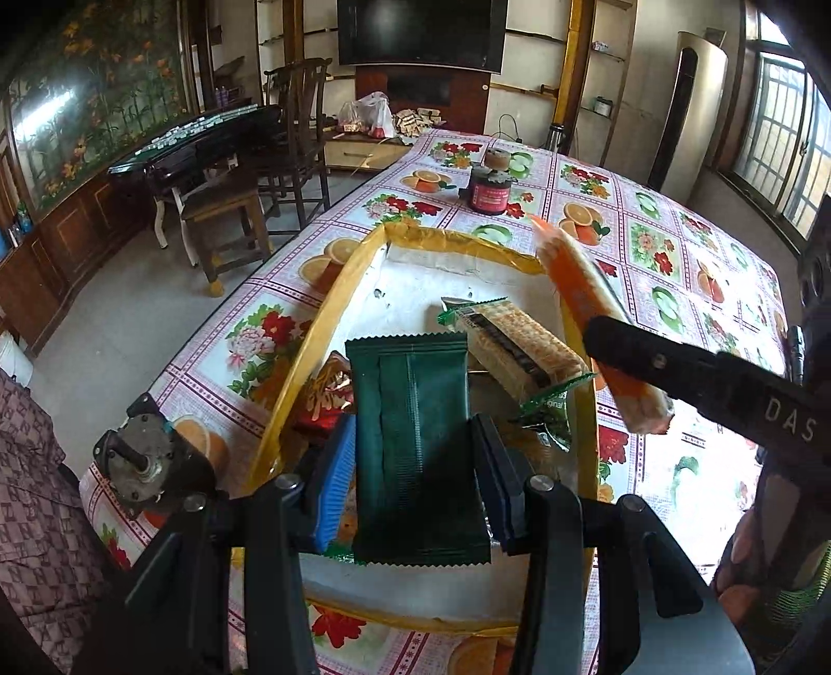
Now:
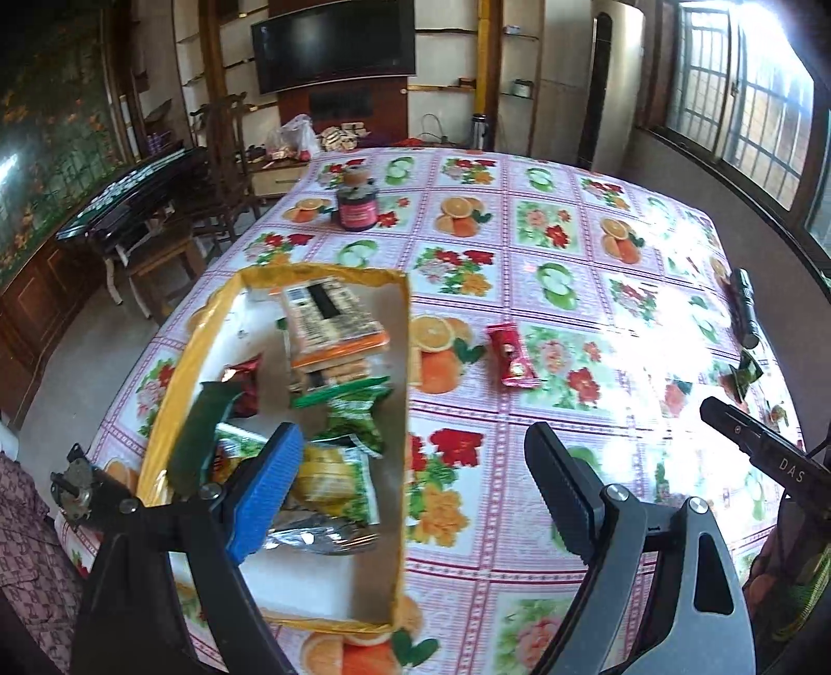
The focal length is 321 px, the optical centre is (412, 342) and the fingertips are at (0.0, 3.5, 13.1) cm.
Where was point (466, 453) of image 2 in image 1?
[616, 450]
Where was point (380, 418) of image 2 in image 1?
[569, 409]
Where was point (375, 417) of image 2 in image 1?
[567, 407]
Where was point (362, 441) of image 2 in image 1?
[551, 430]
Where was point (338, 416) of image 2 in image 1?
[543, 403]
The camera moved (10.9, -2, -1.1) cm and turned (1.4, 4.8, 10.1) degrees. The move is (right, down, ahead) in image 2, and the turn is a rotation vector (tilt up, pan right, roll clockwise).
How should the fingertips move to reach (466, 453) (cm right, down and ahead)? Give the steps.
Match in image 1: (616, 450)
Lens distortion: too large to triangulate
Depth by eye ≈ 21.7 cm
Right of the camera ≈ 3.9 cm
Down from the camera ≈ 7.9 cm
From the fingertips = (right, down, depth) - fingertips = (3.9, 7.9, 21.7) - (0.0, 3.5, 13.1) = (3.9, 4.4, 8.6) cm
Between the fingers? no
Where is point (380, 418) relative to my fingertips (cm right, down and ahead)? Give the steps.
Match in image 1: (569, 409)
Lens distortion: significant, but it mostly cancels in the depth
With the camera's turn undone = (569, 409) rotated by (-1.4, -4.8, -10.1) degrees = (547, 389)
Disparity in x = 547 - 380 = 167 px
Pixels from centre = 547 - 412 = 135 px
Depth = (focal length * move right - pixels from centre * move ahead) / disparity = (321 * 10.9 - 135 * (-1.1)) / 167 = (3498.9 - (-148.5)) / 167 = 3647.4 / 167 = 21.8 cm
Right of the camera = (x - centre x) * depth / focal length = (380 - 412) * 21.8 / 321 = -2.2 cm
Down from the camera = (y - centre y) * depth / focal length = (418 - 342) * 21.8 / 321 = 5.2 cm
From the fingertips = (right, down, depth) - fingertips = (-2.2, 5.2, 21.8) - (0.0, 3.5, 13.1) = (-2.2, 1.7, 8.7) cm
Between the fingers? no
